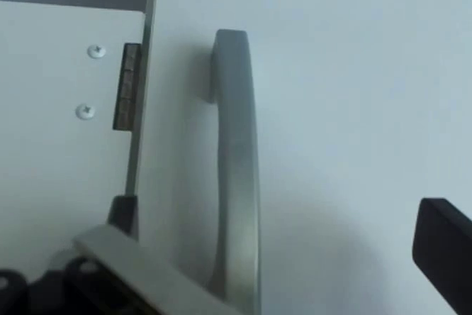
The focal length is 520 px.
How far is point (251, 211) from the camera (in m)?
0.156
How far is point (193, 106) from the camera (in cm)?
20.8
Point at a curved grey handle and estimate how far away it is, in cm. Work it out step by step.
Pixel: (233, 283)
Opposite edges: (218, 176), (258, 176)
Size in pixels = 258 - 218 = 40 px
Actual size: about 1.2 cm
Depth = focal length * actual size / size in pixels = 520 * 1.2 / 40 = 15.6 cm
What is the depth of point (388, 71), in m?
0.225
